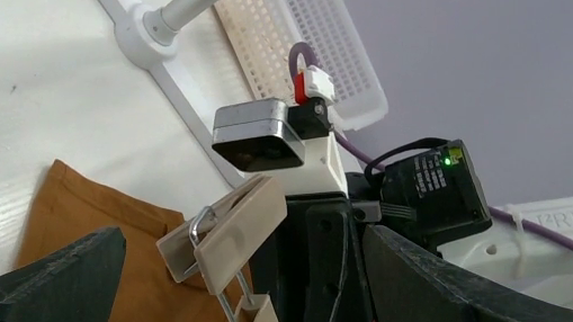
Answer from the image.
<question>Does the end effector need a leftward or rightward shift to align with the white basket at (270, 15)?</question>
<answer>right</answer>
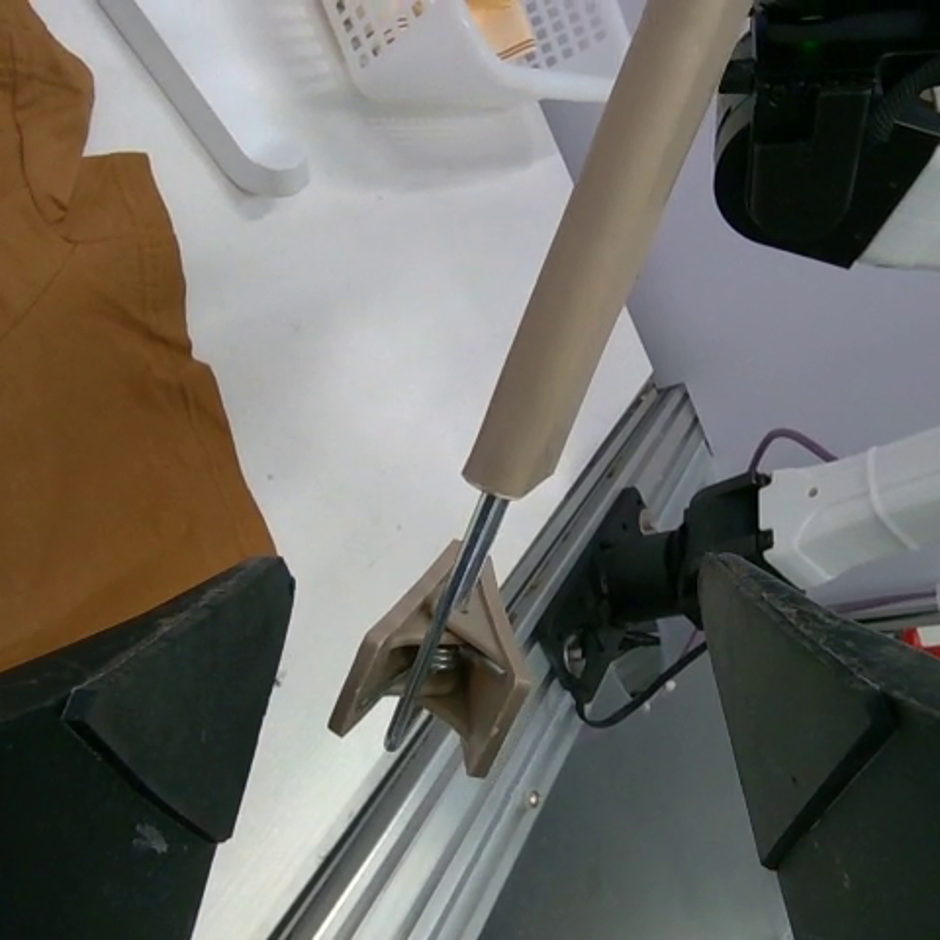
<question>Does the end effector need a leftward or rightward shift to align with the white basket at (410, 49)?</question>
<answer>left</answer>
